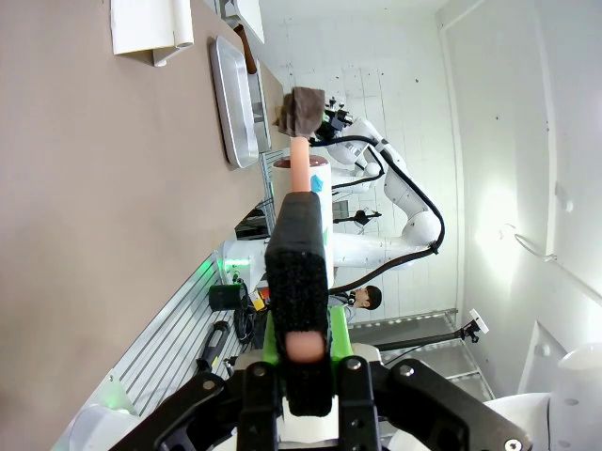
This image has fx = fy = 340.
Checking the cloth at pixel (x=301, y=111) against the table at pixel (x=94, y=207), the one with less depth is the table.
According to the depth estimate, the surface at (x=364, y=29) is 3.32 m from the camera.
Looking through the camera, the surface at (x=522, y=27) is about 1.80 m away.
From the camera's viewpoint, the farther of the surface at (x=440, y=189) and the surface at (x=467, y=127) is the surface at (x=440, y=189).
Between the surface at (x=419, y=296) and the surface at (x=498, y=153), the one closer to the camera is the surface at (x=498, y=153).
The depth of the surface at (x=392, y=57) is 3.42 m.
